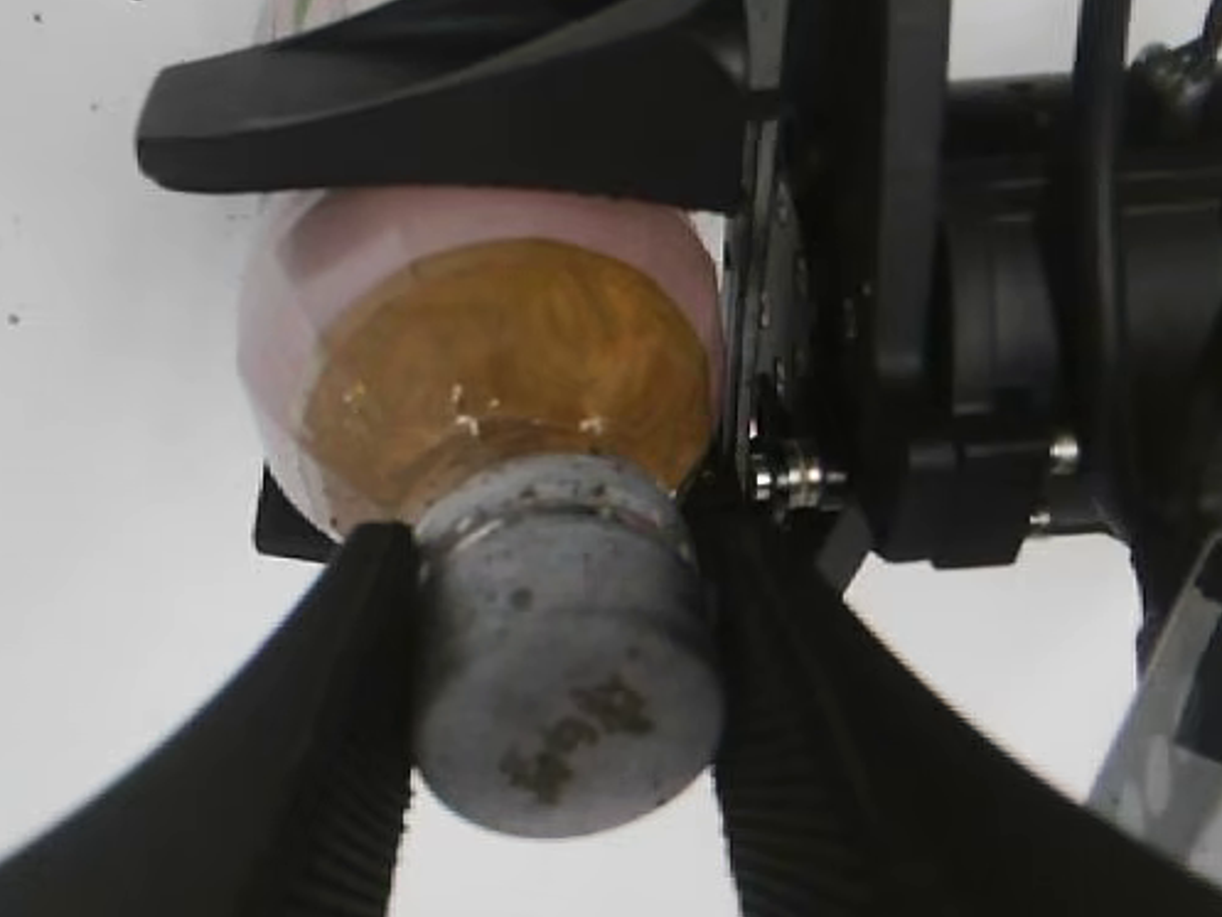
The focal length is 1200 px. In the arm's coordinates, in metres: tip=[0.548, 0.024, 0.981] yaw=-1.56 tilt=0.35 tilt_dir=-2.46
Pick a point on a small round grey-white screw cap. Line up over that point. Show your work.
Small round grey-white screw cap: pixel (559, 674)
Where the gripper would land: (572, 624)
Error right in the picture ≈ -0.005 m
Error up in the picture ≈ 0.012 m (measured parallel to the ground, though from here the point appears below the landing spot)
Picture right, in the arm's axes = (cos(yaw), sin(yaw)) = (cos(-1.56), sin(-1.56)) = (0.011, -1.000)
Picture up, in the arm's axes = (-sin(yaw), cos(yaw)) = (1.000, 0.011)
Move = error right * picture right + error up * picture up = -0.005 * (0.011, -1.000) + 0.012 * (1.000, 0.011) = (0.012, 0.005) m
New position = tip + move = (0.548, 0.024) + (0.012, 0.005) = (0.560, 0.029) m
Distance to move = sqrt(0.012^2 + 0.005^2) = 0.013 m
Lined up to begin with (within 0.02 m)? 0.013 < 0.02, so yes
